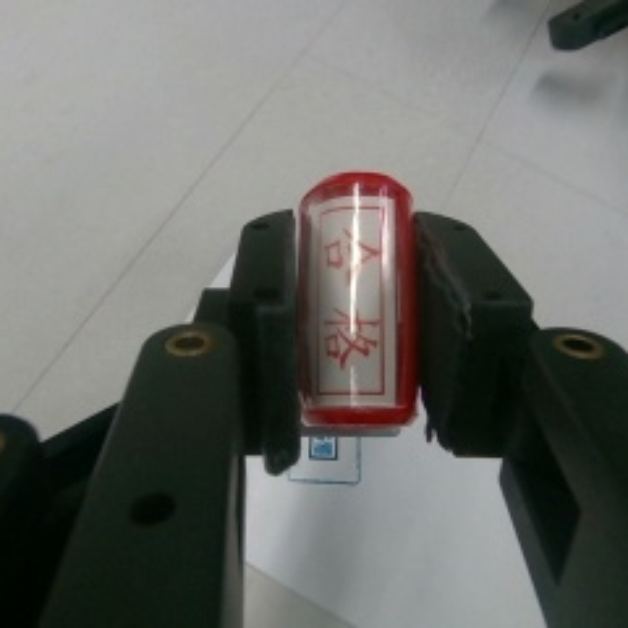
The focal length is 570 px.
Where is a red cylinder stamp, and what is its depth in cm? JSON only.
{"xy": [354, 315], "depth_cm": 10.3}
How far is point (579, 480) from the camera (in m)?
0.06
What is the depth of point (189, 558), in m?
0.05
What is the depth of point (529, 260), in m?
0.23
